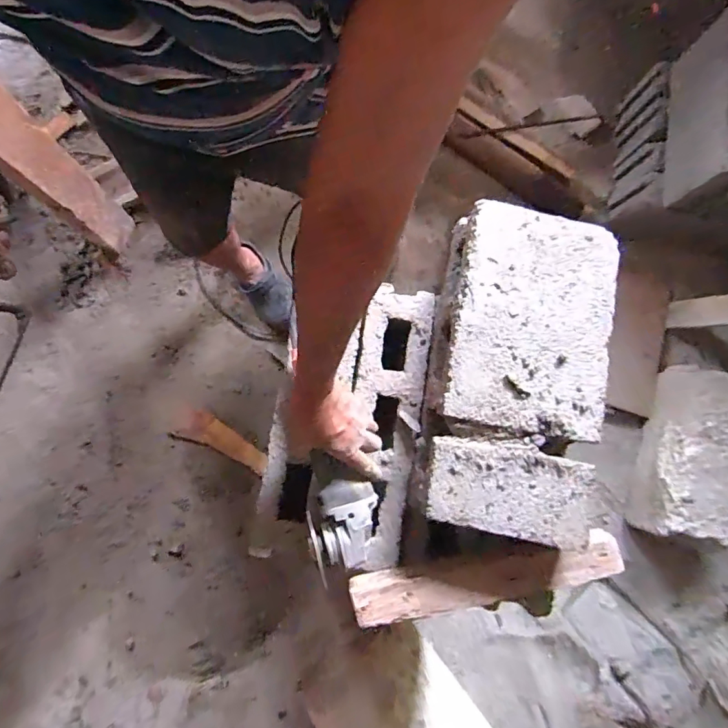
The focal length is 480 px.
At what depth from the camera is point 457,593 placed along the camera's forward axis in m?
0.62

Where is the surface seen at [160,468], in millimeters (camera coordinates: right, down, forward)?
(-515, 257, 1187)

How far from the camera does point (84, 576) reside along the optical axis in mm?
1150

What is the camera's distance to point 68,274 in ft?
3.94

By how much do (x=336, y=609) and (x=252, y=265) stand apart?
2.616 ft

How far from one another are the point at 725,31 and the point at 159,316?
149.9cm

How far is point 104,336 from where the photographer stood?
120.6 cm

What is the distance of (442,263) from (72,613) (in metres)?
1.23

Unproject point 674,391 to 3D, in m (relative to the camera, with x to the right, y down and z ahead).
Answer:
(0.724, 0.056, 1.197)

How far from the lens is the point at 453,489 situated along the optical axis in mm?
576

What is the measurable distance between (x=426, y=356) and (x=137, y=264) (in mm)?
917

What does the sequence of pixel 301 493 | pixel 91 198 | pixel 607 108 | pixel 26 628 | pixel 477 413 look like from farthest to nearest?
1. pixel 607 108
2. pixel 26 628
3. pixel 91 198
4. pixel 301 493
5. pixel 477 413

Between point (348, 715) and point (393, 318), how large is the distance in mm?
761

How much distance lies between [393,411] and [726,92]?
1.05m

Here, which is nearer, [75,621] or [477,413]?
[477,413]

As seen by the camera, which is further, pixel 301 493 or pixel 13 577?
pixel 13 577

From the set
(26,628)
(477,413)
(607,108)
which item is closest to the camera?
(477,413)

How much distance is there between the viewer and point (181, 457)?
1.23 meters

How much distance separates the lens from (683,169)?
1109 millimetres

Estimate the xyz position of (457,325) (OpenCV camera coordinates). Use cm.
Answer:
(11.3, -5.1, 59.4)

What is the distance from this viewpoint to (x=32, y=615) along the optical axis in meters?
1.13

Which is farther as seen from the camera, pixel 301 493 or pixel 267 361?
pixel 267 361

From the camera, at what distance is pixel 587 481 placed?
59.6 cm
